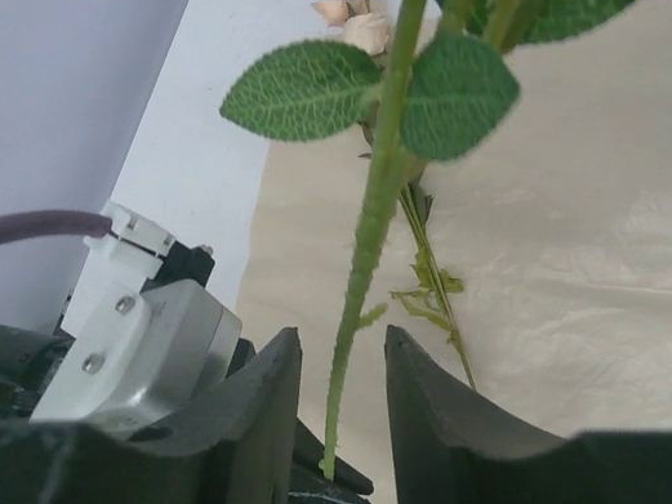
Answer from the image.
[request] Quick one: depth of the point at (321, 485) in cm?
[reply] about 22.9 cm
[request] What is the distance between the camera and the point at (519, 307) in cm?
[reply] about 42.0 cm
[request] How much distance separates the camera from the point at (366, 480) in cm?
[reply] about 25.3 cm
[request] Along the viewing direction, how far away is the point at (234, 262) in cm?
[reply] about 59.2 cm
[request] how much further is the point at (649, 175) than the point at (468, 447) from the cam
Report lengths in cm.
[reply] about 33.6 cm
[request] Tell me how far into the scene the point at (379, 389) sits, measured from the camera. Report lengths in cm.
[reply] about 46.1 cm
